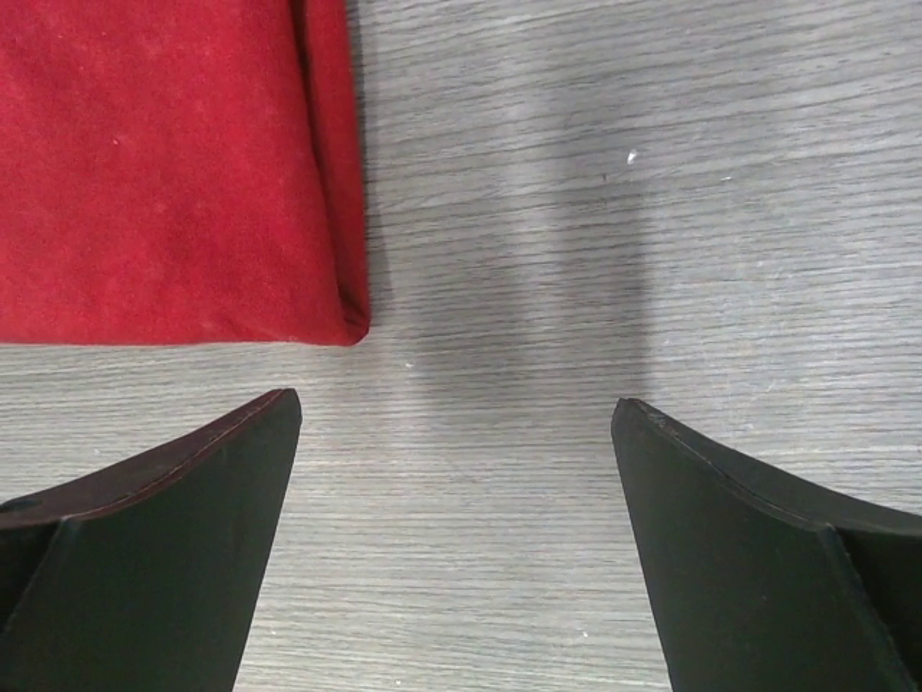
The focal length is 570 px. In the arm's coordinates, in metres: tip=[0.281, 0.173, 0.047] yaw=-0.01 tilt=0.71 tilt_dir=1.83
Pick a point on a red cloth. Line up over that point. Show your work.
Red cloth: at (180, 166)
Spot straight below the gripper: (477, 382)
Offset right in the image ≈ -0.084 m
Offset up in the image ≈ 0.065 m
Image right, in the arm's axes = (cos(yaw), sin(yaw)) = (cos(-0.01), sin(-0.01)) = (1.000, -0.010)
Image up, in the arm's axes = (-sin(yaw), cos(yaw)) = (0.010, 1.000)
Move = offset right * image right + offset up * image up = -0.084 * (1.000, -0.010) + 0.065 * (0.010, 1.000) = (-0.083, 0.066) m
Goal = tip + move = (0.281, 0.173) + (-0.083, 0.066) = (0.198, 0.239) m
Distance to move = sqrt((-0.083)^2 + 0.066^2) = 0.106 m
Lined up before moving (within 0.02 m)? 0.106 >= 0.02, so no
